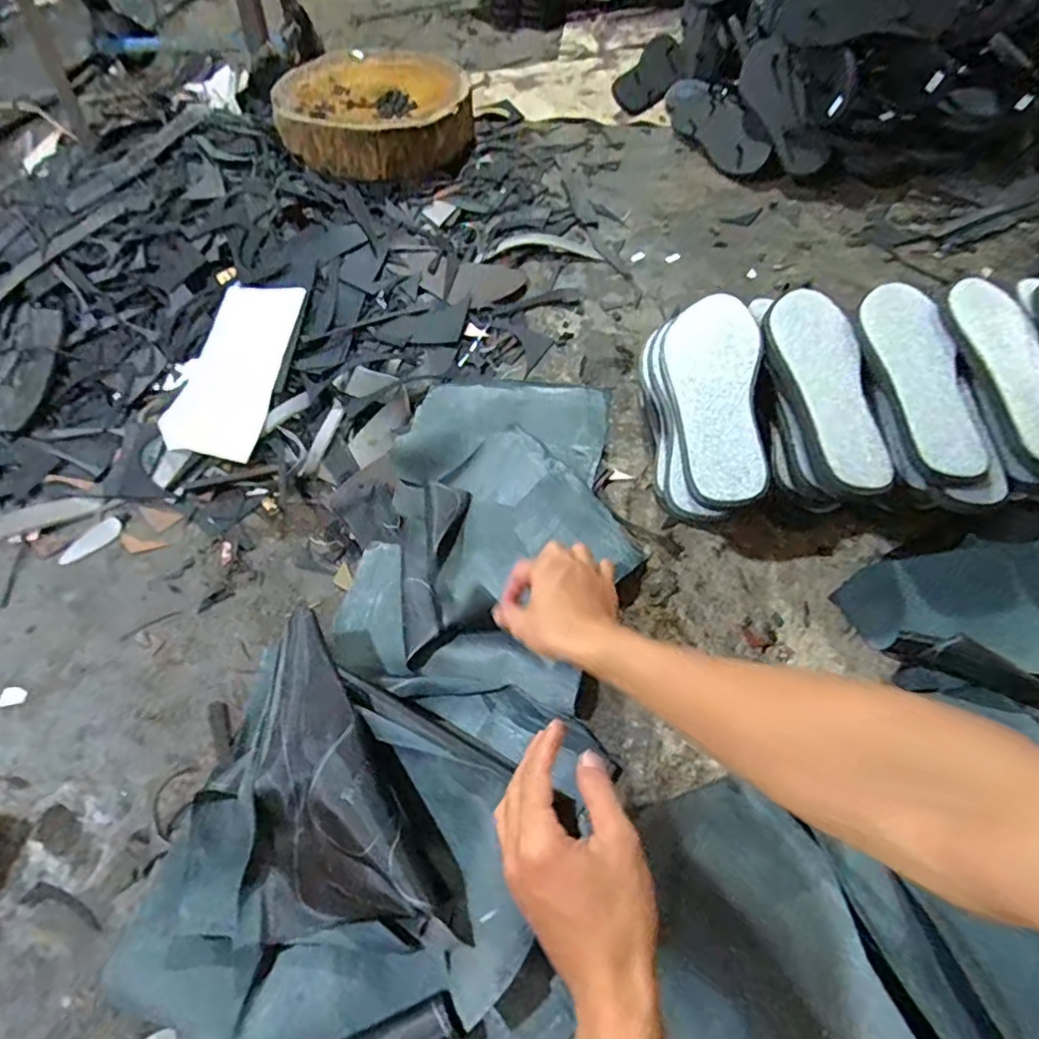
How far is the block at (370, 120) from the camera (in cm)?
109.1
